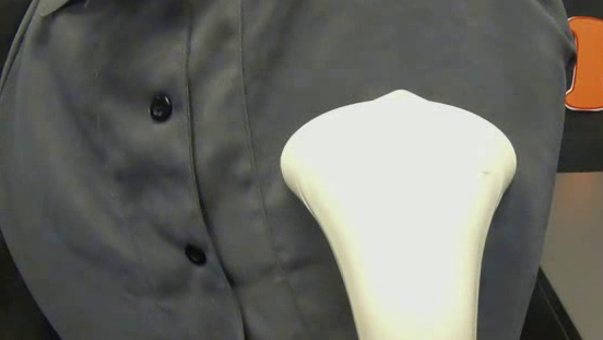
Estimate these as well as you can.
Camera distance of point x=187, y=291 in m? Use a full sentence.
Along the camera's viewing axis, point x=187, y=291 is 0.222 m out.

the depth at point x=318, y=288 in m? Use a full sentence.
Relative to the camera, point x=318, y=288 sits at a depth of 0.196 m.

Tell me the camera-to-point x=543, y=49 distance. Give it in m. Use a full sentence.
The range from the camera to point x=543, y=49 is 0.160 m.

